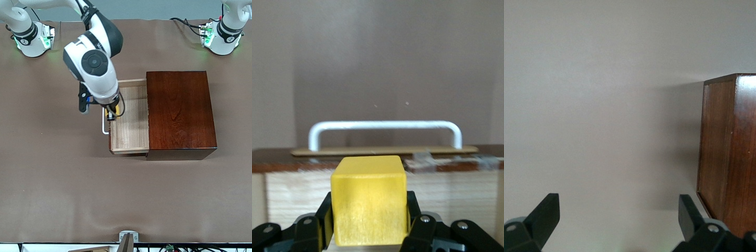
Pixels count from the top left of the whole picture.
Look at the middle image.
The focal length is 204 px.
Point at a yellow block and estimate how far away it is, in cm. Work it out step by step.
Location: (368, 199)
Edge pixels: (331, 202), (407, 199)
Size in pixels = √((407 − 331)² + (202 − 199)²) = 76 px
Physical size ≈ 5.0 cm
Depth = focal length × physical size ÷ size in pixels = 204 × 5.0 ÷ 76 = 13.4 cm
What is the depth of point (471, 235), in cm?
9.8
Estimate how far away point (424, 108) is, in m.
0.361
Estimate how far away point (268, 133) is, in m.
0.349
